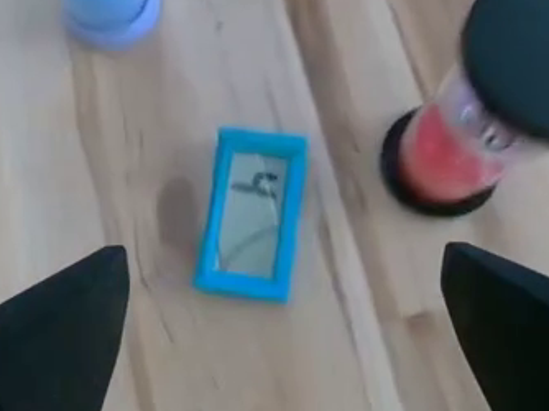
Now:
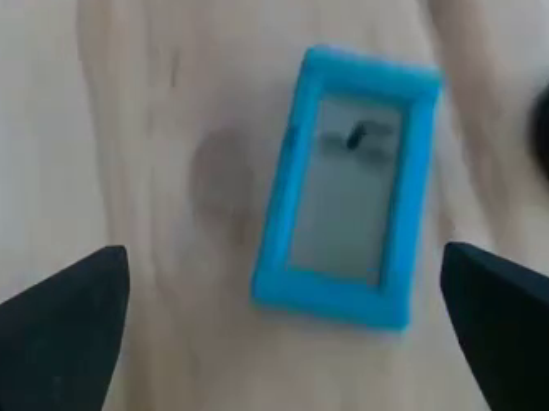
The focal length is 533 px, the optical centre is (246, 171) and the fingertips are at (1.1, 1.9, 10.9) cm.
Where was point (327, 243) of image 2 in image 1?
[240, 252]
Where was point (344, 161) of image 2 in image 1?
[248, 200]
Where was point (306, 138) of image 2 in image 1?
[224, 187]
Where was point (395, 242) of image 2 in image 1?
[282, 247]
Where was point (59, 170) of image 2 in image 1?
[74, 215]
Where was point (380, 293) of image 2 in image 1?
[274, 281]
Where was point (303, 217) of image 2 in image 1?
[224, 237]
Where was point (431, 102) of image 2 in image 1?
[302, 156]
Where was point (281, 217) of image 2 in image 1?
[211, 237]
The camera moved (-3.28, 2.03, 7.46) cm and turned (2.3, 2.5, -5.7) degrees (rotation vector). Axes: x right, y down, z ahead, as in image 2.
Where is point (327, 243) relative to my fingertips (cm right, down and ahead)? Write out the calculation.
In image 1: (240, 252)
Lens distortion: small
Without the rotation = (240, 252) rotated by (-2.3, -2.5, 5.7) degrees = (207, 272)
Disparity in x = 207 - 327 = -120 px
Pixels from centre = 207 - 246 = -39 px
Depth = (focal length * move right - pixels from centre * move ahead) / disparity = (533 * (-3.28) - (-39) * 7.46) / (-120) = (-1748.24 - (-290.94)) / (-120) = -1457.3 / (-120) = 12.1 cm
Right of the camera = (x - centre x) * depth / focal length = (327 - 246) * 12.1 / 533 = 1.8 cm
Down from the camera = (y - centre y) * depth / focal length = (243 - 171) * 12.1 / 533 = 1.6 cm
From the fingertips = (right, down, depth) - fingertips = (1.8, 1.6, 12.1) - (1.1, 1.9, 10.9) = (0.7, -0.3, 1.2) cm
Would closing now pinch that exact spot? maybe
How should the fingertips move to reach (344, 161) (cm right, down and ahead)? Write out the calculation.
In image 1: (248, 200)
Lens distortion: small
Without the rotation = (248, 200) rotated by (-2.3, -2.5, 5.7) degrees = (221, 220)
Disparity in x = 221 - 344 = -123 px
Pixels from centre = 221 - 246 = -25 px
Depth = (focal length * move right - pixels from centre * move ahead) / disparity = (533 * (-3.28) - (-25) * 7.46) / (-123) = (-1748.24 - (-186.5)) / (-123) = -1561.74 / (-123) = 12.7 cm
Right of the camera = (x - centre x) * depth / focal length = (344 - 246) * 12.7 / 533 = 2.3 cm
Down from the camera = (y - centre y) * depth / focal length = (161 - 171) * 12.7 / 533 = -0.2 cm
From the fingertips = (right, down, depth) - fingertips = (2.3, -0.2, 12.7) - (1.1, 1.9, 10.9) = (1.2, -2.1, 1.8) cm
Would closing now pinch that exact spot? no
